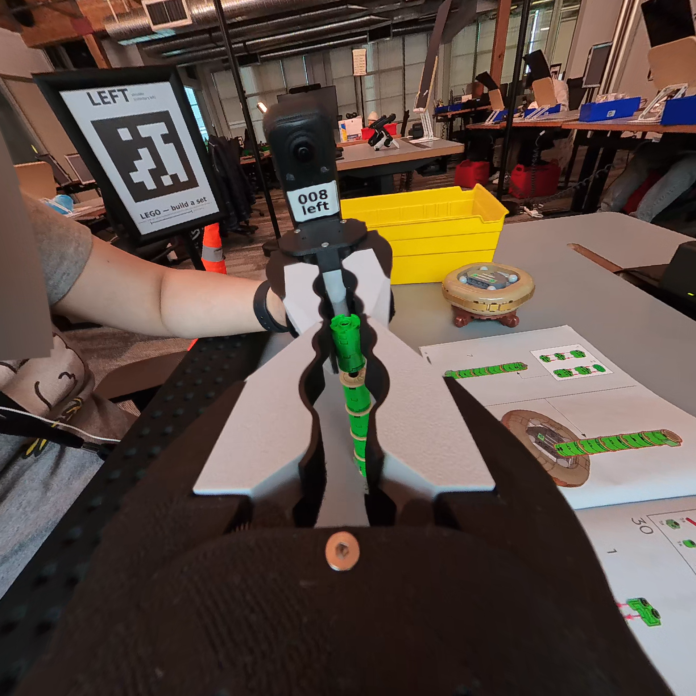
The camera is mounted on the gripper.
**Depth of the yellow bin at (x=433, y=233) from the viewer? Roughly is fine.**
42 centimeters

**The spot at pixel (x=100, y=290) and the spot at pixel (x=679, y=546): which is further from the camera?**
The spot at pixel (x=100, y=290)

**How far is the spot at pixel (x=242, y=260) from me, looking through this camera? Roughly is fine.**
291 centimeters

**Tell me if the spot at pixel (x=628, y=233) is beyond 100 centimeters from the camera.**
No

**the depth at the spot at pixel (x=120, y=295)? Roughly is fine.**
34 centimeters

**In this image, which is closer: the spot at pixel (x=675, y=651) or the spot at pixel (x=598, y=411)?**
The spot at pixel (x=675, y=651)

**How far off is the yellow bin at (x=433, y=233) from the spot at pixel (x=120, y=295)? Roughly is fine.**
41 centimeters

